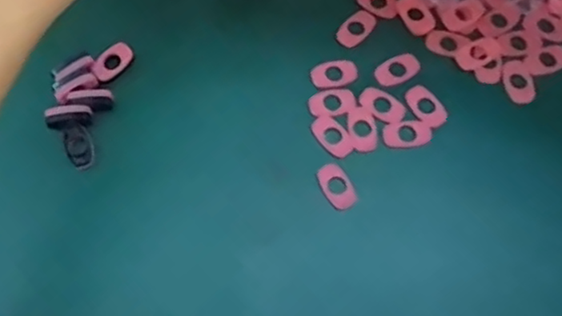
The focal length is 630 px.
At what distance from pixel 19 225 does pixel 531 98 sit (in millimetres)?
382

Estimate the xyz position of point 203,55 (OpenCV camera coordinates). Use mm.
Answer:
(-59, -78, 471)

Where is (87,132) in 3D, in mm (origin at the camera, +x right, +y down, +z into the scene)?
(-140, -19, 443)

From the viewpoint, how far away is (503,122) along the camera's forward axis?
18.39 inches

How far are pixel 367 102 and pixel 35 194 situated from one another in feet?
0.826

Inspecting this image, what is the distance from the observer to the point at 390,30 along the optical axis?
1.580 feet

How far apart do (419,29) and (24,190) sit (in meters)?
0.318

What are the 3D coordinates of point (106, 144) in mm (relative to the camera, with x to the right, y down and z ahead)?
(-131, -10, 460)

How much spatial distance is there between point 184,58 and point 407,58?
0.167 m

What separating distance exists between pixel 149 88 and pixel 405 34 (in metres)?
0.199

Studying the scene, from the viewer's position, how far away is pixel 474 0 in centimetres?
48.6

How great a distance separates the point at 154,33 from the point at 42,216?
159 millimetres

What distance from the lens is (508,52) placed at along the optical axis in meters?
0.472

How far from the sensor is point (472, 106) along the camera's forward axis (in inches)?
18.33

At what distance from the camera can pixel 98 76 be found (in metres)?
0.455

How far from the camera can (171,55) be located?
467 mm

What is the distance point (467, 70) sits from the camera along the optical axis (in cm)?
47.3

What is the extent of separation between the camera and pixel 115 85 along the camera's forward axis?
46.0 centimetres
